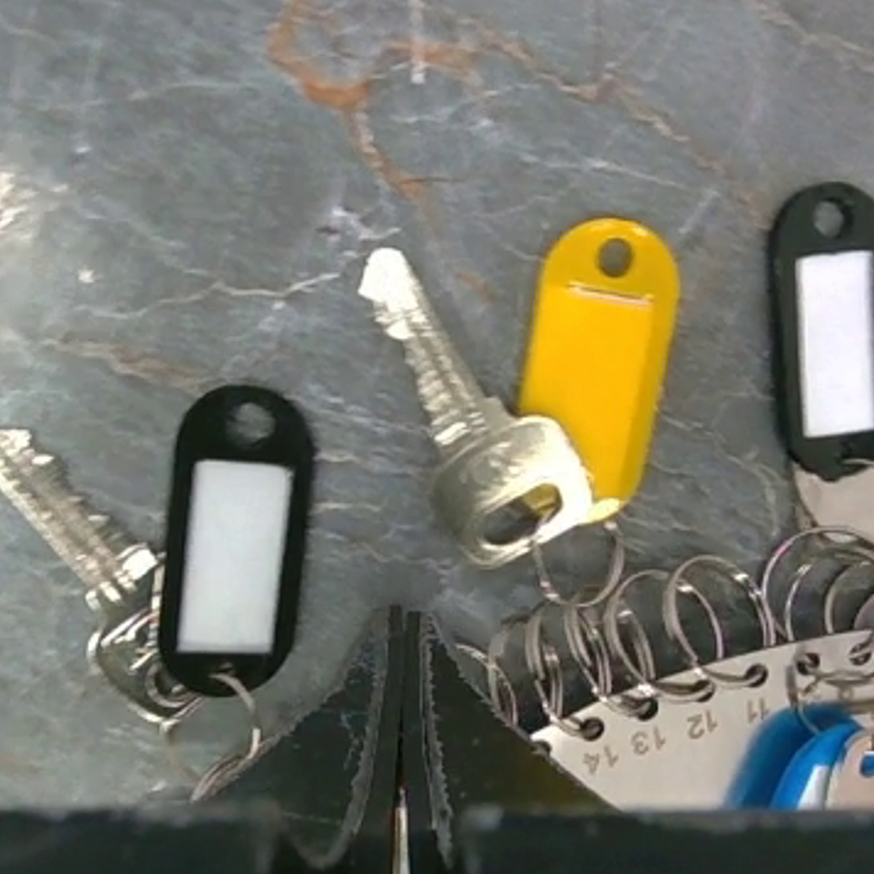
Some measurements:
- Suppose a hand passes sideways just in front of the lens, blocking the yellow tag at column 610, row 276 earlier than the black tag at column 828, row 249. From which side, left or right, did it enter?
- left
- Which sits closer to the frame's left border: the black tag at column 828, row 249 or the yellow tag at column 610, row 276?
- the yellow tag
